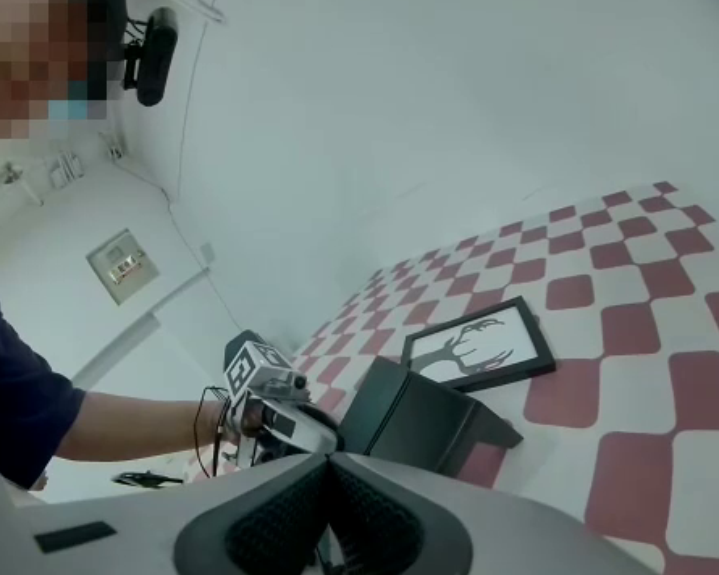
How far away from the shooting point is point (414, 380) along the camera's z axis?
0.189 m

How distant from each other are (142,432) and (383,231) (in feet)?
3.010

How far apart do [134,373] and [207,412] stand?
220.5 centimetres

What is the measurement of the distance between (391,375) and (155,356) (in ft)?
7.906

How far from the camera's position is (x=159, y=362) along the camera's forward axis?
1.690 meters

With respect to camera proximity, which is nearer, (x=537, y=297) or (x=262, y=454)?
(x=262, y=454)

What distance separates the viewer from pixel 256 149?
104.4 centimetres

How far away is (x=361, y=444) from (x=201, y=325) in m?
2.357

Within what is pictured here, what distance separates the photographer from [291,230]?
4.087 ft

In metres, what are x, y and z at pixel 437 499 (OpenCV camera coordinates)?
(0.025, 0.061, 0.055)

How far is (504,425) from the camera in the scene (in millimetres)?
152

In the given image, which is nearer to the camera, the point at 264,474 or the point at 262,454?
the point at 264,474

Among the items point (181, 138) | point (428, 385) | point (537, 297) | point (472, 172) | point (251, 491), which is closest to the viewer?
point (251, 491)

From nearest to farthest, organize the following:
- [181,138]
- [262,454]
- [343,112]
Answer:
[262,454], [343,112], [181,138]

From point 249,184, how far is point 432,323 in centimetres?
121.9

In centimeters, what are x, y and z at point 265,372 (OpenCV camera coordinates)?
(-11.5, 10.3, 27.3)

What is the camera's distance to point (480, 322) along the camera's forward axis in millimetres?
357

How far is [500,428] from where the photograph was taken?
0.149m

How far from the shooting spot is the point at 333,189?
96.3 centimetres

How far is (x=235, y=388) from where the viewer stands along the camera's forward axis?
10.59 inches

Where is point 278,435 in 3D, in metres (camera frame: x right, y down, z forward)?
(-0.086, 0.158, 0.223)

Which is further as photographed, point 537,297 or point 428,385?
point 537,297

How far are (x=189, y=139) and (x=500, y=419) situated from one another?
6.213ft
